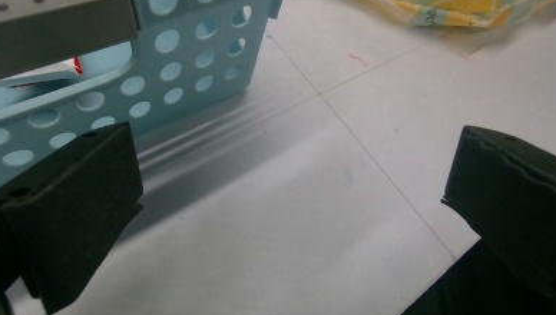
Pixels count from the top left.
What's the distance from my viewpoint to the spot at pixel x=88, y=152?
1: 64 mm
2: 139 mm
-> 1
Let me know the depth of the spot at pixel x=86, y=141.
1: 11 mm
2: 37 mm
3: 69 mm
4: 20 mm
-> 3
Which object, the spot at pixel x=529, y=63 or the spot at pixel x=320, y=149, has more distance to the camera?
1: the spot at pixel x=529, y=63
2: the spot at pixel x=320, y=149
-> 1
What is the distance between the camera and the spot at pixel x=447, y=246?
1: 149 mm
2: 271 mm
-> 1
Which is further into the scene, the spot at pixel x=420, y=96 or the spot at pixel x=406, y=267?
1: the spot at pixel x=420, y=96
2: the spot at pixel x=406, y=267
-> 1
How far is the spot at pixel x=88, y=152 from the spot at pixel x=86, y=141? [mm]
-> 6 mm
